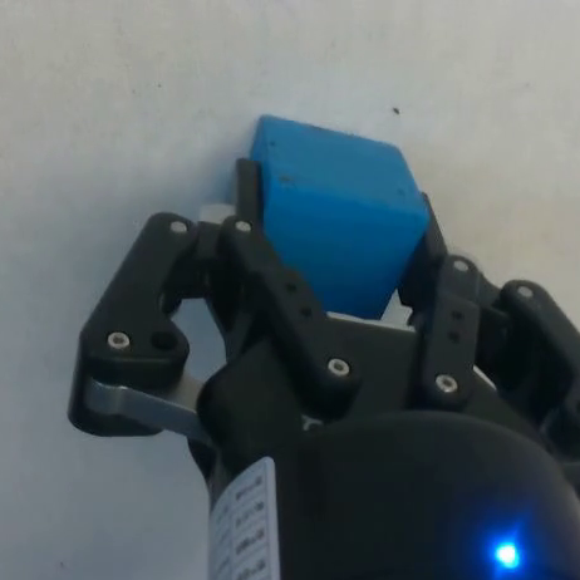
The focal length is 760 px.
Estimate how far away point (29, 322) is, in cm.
30.5
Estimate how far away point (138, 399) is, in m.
0.152
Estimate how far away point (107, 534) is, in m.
0.387
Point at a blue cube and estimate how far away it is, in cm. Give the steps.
Pixel: (347, 214)
Endpoints: (264, 205), (418, 241)
Apparent size = √((418 − 264)² + (241 − 205)²) = 158 px
Real size ≈ 4.5 cm
Depth = focal length × real size ÷ apparent size = 760 × 4.5 ÷ 158 = 21.6 cm
